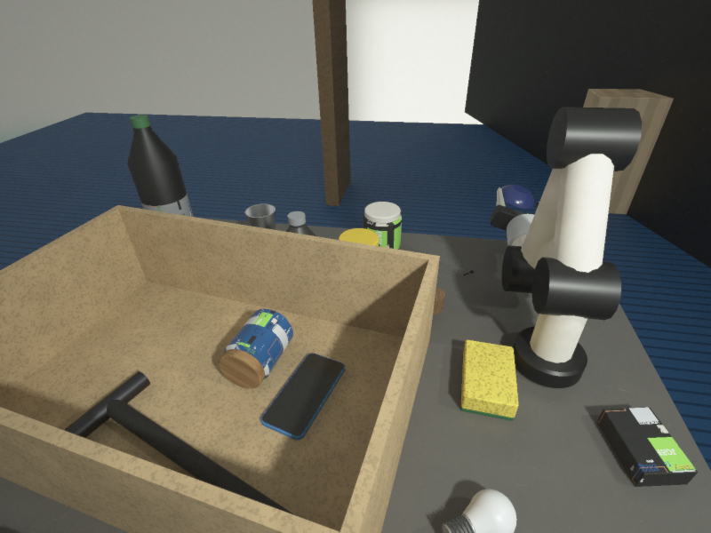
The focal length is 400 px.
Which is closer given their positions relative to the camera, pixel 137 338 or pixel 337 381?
pixel 337 381

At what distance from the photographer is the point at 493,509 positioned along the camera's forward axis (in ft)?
1.37

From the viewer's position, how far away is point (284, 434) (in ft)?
1.77

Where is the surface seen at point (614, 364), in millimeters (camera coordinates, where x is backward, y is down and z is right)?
(-633, 155, 409)

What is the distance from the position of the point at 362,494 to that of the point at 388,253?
35.0 centimetres

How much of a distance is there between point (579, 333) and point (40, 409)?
781mm

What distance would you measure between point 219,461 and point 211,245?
0.36m

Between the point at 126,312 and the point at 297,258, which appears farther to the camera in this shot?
the point at 126,312

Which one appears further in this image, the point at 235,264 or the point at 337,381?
the point at 235,264

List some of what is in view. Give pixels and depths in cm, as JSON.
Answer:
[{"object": "sponge", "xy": [489, 380], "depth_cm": 57.0}, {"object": "hammer", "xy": [162, 440], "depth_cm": 51.1}, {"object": "bowl", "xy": [518, 196], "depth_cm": 88.5}, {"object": "box", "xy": [645, 448], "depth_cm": 48.8}]

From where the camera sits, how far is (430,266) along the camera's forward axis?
569mm

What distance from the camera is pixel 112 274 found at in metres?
0.75

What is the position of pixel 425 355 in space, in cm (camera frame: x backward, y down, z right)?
(-64.8, 14.4, 11.3)

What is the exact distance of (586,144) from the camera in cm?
50.3

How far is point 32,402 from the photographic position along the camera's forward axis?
0.59 metres

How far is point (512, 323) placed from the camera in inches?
28.07

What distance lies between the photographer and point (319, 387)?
594 mm

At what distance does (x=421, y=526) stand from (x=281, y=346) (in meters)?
0.30
